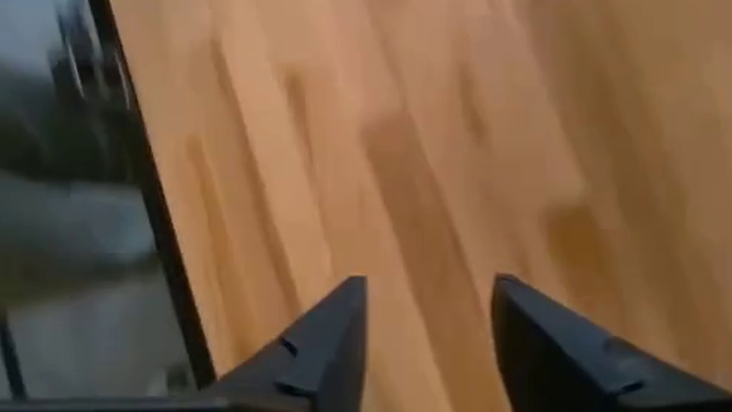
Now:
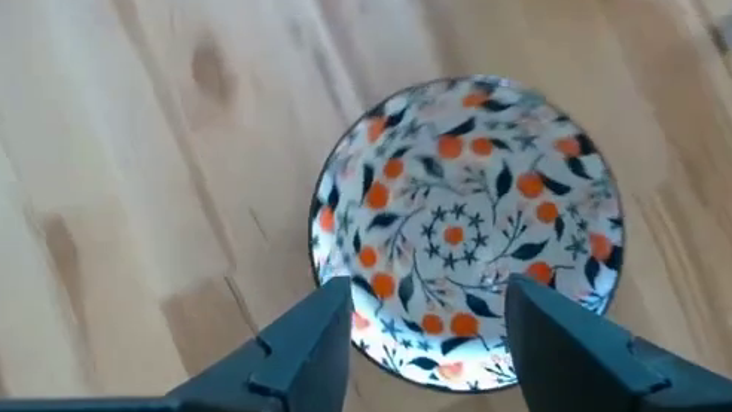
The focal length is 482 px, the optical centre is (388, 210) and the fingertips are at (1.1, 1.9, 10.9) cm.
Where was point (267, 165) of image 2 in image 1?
[434, 35]
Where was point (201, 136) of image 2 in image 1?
[389, 14]
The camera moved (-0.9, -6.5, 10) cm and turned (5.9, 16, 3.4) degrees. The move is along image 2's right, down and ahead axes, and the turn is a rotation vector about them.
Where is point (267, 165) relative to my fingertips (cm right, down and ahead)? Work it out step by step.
In image 1: (434, 35)
Lens distortion: small
Without the rotation = (434, 35) rotated by (-5.9, -16, -3.4) degrees = (290, 89)
Disparity in y = 89 − 165 = -76 px
Pixels from centre = 89 − 210 = -121 px
Depth = (focal length × move down − pixels from centre × move ahead) / disparity = (482 × (-6.5) − (-121) × 10) / (-76) = (-3133 − (-1210)) / (-76) = -1923 / (-76) = 25.3 cm
Right of the camera = (x − centre x) × depth / focal length = (267 − 388) × 25.3 / 482 = -6.4 cm
Down from the camera = (y − centre y) × depth / focal length = (165 − 210) × 25.3 / 482 = -2.4 cm
Offset = (right, down, depth) − fingertips = (-6.4, -2.4, 25.3) − (1.1, 1.9, 10.9) = (-7.5, -4.3, 14.4) cm
Between the fingers? no
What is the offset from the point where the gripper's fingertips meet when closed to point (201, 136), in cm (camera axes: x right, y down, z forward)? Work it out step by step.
In image 1: (389, 14)
Lens distortion: small
Without the rotation = (389, 14) rotated by (-5.9, -16, -3.4) degrees = (243, 67)
Disparity in y = 67 − 136 = -69 px
Pixels from centre = 67 − 210 = -143 px
Depth = (focal length × move down − pixels from centre × move ahead) / disparity = (482 × (-6.5) − (-143) × 10) / (-69) = (-3133 − (-1430)) / (-69) = -1703 / (-69) = 24.7 cm
Right of the camera = (x − centre x) × depth / focal length = (201 − 388) × 24.7 / 482 = -9.6 cm
Down from the camera = (y − centre y) × depth / focal length = (136 − 210) × 24.7 / 482 = -3.8 cm
Offset = (right, down, depth) − fingertips = (-9.6, -3.8, 24.7) − (1.1, 1.9, 10.9) = (-10.7, -5.7, 13.8) cm
Between the fingers? no
